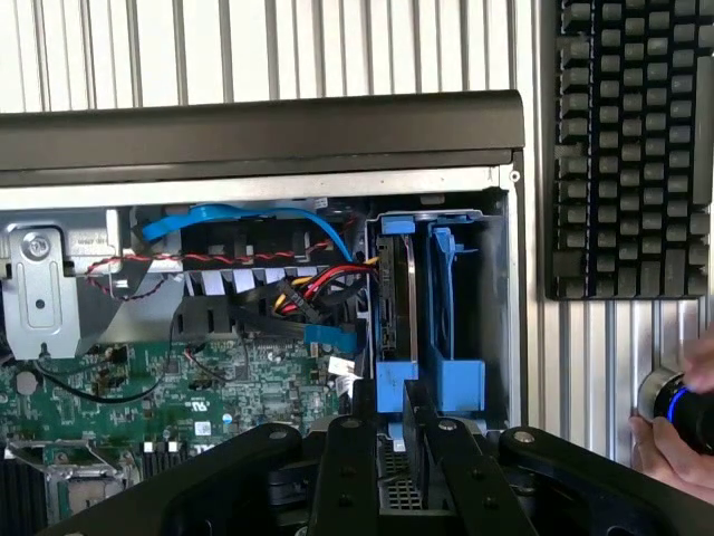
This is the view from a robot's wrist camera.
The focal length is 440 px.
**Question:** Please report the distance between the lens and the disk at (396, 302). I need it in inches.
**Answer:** 9.0

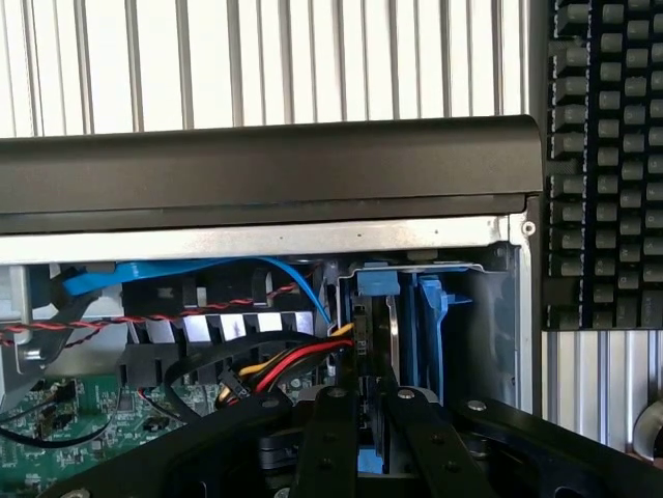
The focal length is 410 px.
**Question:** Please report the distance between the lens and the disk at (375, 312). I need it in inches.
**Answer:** 6.7

